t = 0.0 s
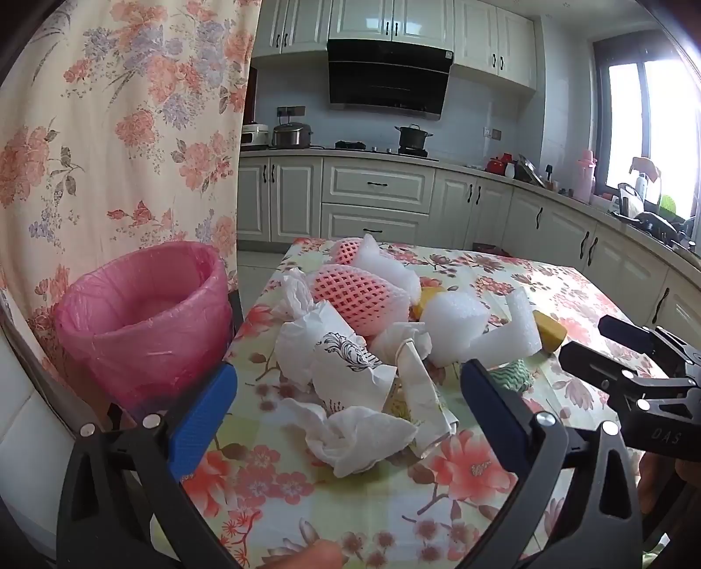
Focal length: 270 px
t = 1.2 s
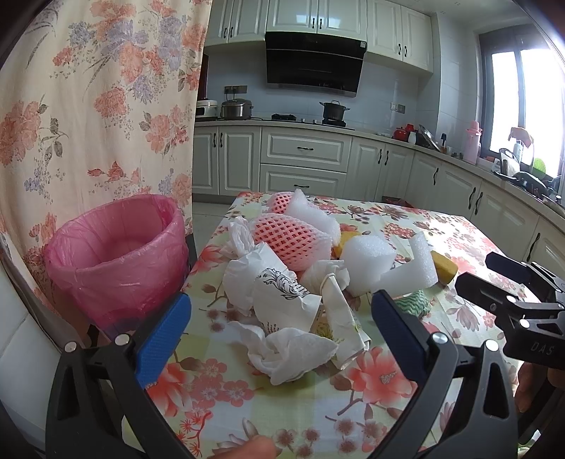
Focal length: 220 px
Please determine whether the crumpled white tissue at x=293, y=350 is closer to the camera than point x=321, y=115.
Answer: Yes
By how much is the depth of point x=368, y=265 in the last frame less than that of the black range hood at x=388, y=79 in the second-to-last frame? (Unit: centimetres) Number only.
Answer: 130.9
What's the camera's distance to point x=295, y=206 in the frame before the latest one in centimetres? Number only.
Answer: 180.8
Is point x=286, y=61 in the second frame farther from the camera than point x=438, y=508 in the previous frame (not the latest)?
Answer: Yes
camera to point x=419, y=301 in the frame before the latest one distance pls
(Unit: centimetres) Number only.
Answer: 34.1
